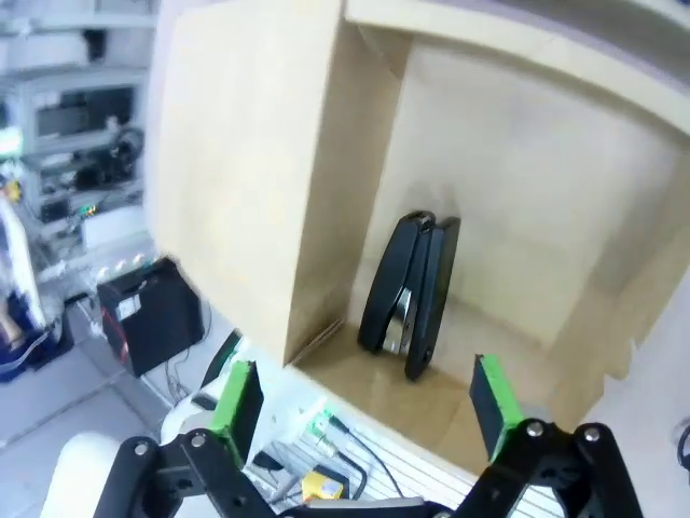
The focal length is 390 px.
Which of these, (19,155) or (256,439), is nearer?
(256,439)

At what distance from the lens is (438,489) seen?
0.537m

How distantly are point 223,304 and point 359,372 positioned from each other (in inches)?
4.69

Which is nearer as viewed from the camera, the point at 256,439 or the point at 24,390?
the point at 256,439

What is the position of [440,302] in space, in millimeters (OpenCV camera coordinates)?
(64, 26, 259)

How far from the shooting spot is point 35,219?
1.291 metres

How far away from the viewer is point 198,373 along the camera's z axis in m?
2.418

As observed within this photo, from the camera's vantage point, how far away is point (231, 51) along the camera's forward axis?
21.8 centimetres

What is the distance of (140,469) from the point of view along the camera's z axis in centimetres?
8.1

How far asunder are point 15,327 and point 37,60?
1.760 metres

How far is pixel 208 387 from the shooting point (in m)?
0.441

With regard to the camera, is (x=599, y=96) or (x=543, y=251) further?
(x=543, y=251)

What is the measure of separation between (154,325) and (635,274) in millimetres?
1950

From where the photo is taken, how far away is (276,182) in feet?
0.711

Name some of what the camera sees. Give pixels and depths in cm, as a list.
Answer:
- box floor (518, 194): 22.1 cm
- stapler (410, 295): 25.9 cm

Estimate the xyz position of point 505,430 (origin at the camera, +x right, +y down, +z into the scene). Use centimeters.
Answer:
(4.5, 4.6, 9.6)

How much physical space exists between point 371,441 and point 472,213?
0.452 metres

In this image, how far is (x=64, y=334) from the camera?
189.8 centimetres
